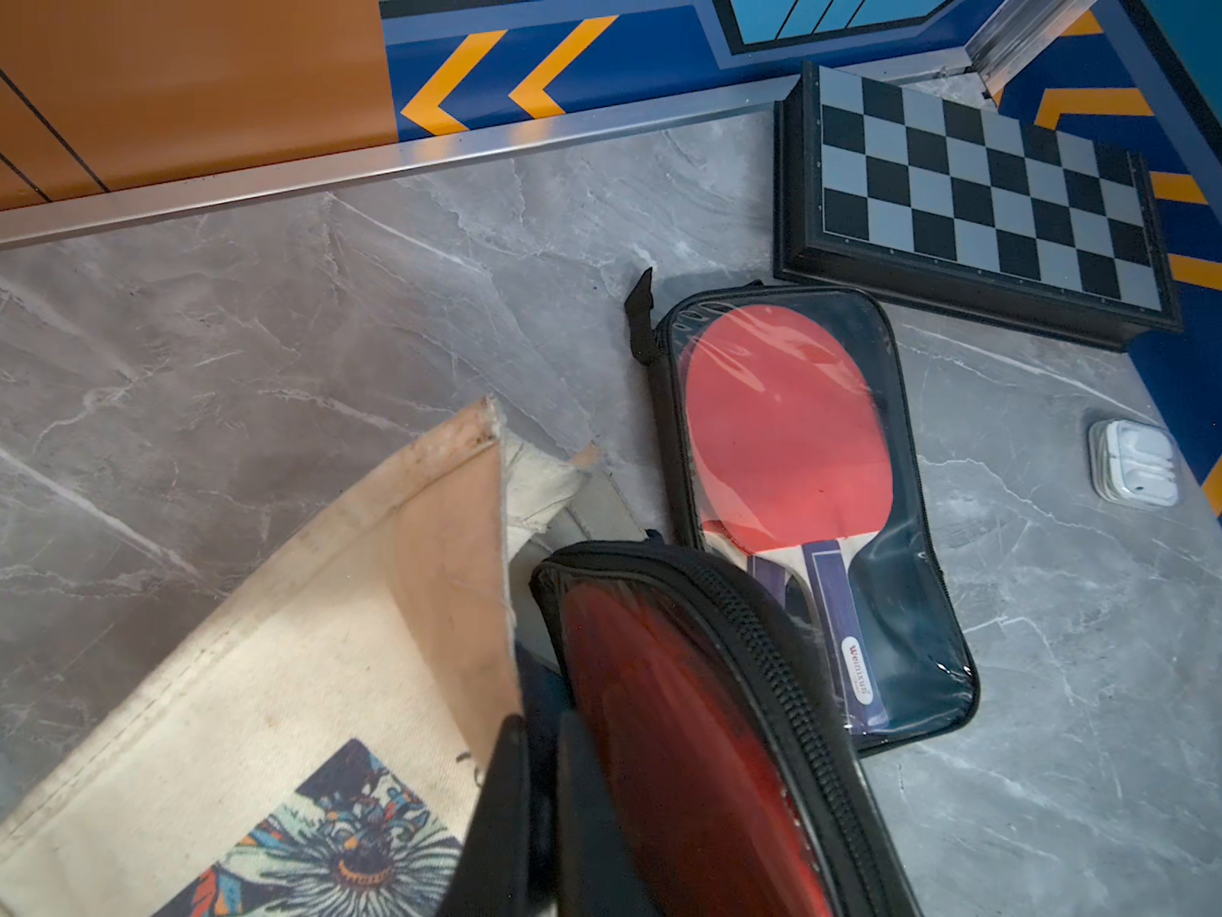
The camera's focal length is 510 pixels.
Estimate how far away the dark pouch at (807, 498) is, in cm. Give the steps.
Physical size ≈ 17.3 cm
Edge pixels: (675, 531), (916, 472)
Size in the image = √((916 - 675)² + (531 - 472)²) = 248 px
Depth = focal length × physical size / size in the image = 510 × 17.3 / 248 = 35.6 cm
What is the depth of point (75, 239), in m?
0.321
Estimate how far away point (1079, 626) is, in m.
0.372
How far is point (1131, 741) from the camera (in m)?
0.359
